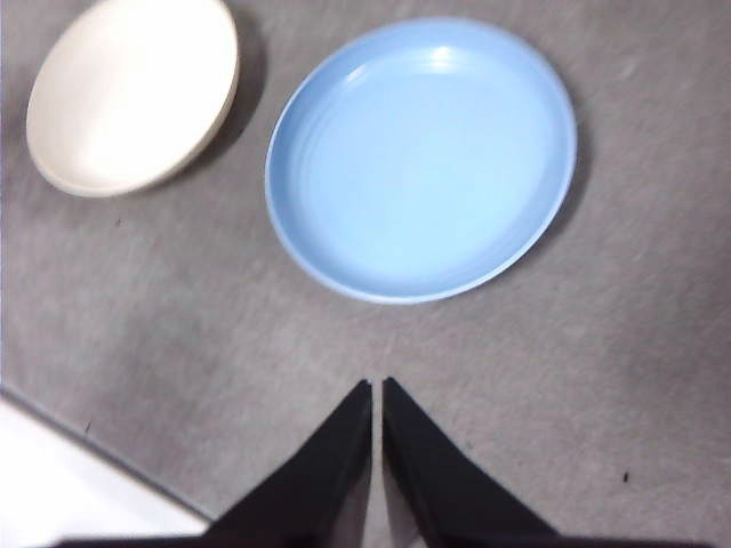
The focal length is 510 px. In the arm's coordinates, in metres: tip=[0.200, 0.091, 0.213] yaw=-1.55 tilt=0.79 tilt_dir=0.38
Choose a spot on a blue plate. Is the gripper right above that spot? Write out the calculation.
Blue plate: at (423, 154)
Spot straight below the gripper: (482, 437)
Gap right in the picture ≈ -0.027 m
Gap up in the picture ≈ 0.184 m
Picture right, in the arm's axes = (cos(yaw), sin(yaw)) = (cos(-1.55), sin(-1.55)) = (0.021, -1.000)
Picture up, in the arm's axes = (-sin(yaw), cos(yaw)) = (1.000, 0.021)
Move = gap right · picture right + gap up · picture up = -0.027 · (0.021, -1.000) + 0.184 · (1.000, 0.021) = (0.183, 0.031) m
Target = tip + move = (0.200, 0.091) + (0.183, 0.031) = (0.383, 0.122) m
Length of the move = √(0.183² + 0.031²) = 0.186 m
Lined up (within 0.02 m)? 0.186 ≥ 0.02, so no
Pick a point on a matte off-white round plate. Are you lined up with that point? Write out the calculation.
Matte off-white round plate: at (135, 86)
Spot straight below the gripper: (482, 437)
Gap right in the picture ≈ -0.269 m
Gap up in the picture ≈ 0.283 m
Picture right, in the arm's axes = (cos(yaw), sin(yaw)) = (cos(-1.55), sin(-1.55)) = (0.021, -1.000)
Picture up, in the arm's axes = (-sin(yaw), cos(yaw)) = (1.000, 0.021)
Move = gap right · picture right + gap up · picture up = -0.269 · (0.021, -1.000) + 0.283 · (1.000, 0.021) = (0.277, 0.275) m
Target = tip + move = (0.200, 0.091) + (0.277, 0.275) = (0.477, 0.366) m
Length of the move = √(0.277² + 0.275²) = 0.390 m
Lined up (within 0.02 m)? 0.390 ≥ 0.02, so no
